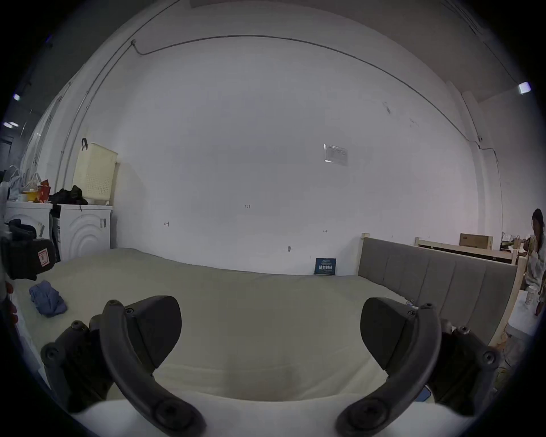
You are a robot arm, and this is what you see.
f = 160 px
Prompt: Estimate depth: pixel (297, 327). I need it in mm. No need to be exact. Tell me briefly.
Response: 495 mm or so.

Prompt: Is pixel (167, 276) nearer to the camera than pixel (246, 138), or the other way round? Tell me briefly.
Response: Should be pixel (167, 276).

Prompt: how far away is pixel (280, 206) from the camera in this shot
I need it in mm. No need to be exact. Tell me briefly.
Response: 1178 mm, roughly.

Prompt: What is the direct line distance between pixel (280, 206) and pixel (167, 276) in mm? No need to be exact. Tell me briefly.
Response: The distance is about 882 mm.

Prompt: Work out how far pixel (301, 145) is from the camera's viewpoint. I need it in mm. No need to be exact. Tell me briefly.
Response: Looks like 1191 mm.

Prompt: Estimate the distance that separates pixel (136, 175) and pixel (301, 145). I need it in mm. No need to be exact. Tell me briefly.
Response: Looks like 1457 mm.

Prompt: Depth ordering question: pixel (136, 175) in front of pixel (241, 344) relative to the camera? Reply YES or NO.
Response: NO

